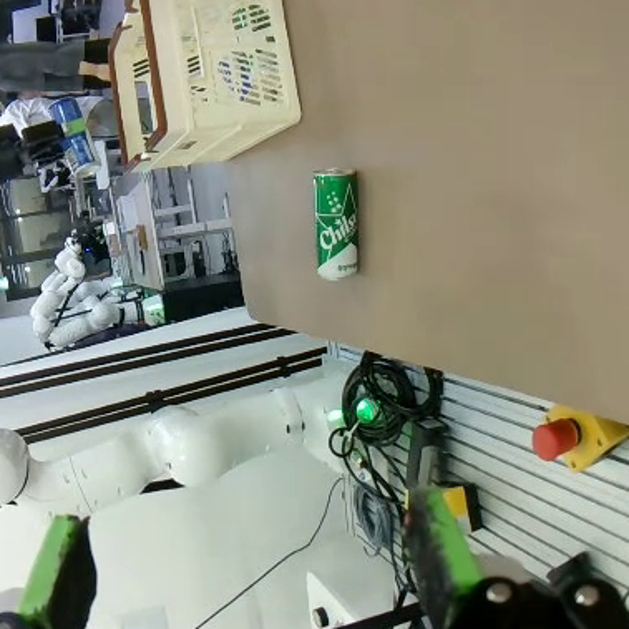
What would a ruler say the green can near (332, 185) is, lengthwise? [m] 0.135 meters
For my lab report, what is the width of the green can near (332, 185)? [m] 0.049 meters
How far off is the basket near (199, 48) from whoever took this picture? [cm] 73.2 centimeters
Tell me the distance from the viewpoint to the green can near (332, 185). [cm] 69.4 centimeters
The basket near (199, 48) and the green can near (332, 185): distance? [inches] 10.6 inches
